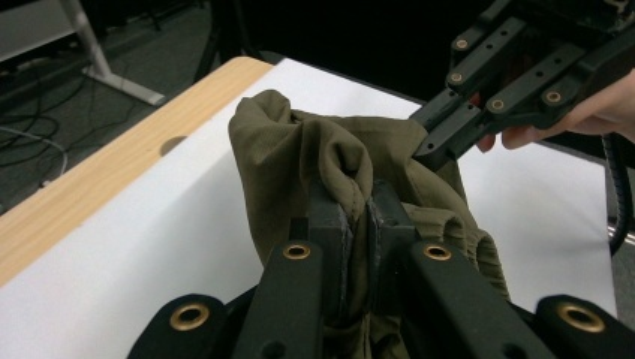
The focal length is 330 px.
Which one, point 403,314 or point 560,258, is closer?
point 403,314

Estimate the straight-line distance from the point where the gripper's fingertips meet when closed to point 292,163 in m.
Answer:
0.032

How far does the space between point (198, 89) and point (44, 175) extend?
1063mm

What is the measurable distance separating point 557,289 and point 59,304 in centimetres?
46.1

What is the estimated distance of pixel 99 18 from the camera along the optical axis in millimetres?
1813

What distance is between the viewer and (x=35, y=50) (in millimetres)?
1611

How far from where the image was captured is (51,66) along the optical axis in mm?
1632

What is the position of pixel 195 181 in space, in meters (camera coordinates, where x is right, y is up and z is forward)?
(-0.138, -0.003, 0.372)

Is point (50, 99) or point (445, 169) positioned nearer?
point (445, 169)

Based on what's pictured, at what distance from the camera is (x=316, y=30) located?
1.147 metres

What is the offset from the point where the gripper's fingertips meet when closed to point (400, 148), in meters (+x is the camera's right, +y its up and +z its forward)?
(0.026, 0.020, 0.030)

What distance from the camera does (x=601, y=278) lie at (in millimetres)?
330

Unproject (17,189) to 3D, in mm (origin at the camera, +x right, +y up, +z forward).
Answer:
(-1060, -37, 1142)

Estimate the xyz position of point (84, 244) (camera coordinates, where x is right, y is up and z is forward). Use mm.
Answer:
(-224, -64, 311)

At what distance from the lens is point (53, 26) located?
134.0cm

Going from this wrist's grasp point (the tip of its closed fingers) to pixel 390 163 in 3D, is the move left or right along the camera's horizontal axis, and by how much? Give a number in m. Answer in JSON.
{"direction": "right", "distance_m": 0.022}

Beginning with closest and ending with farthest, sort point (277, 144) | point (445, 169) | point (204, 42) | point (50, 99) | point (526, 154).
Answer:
point (277, 144)
point (445, 169)
point (526, 154)
point (50, 99)
point (204, 42)

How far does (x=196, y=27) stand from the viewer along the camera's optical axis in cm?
203.9

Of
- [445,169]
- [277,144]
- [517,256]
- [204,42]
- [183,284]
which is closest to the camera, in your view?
[277,144]

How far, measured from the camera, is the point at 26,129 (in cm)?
133.7

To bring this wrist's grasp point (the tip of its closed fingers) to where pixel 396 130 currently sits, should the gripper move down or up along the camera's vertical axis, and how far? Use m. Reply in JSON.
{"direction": "up", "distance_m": 0.028}

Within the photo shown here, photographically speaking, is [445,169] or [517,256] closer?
[445,169]

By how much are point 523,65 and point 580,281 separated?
10.76 inches

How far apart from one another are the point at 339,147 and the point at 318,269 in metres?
0.045

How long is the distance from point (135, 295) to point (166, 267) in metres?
0.034

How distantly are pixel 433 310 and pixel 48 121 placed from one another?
1.781 m

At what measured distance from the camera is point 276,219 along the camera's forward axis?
0.524 feet
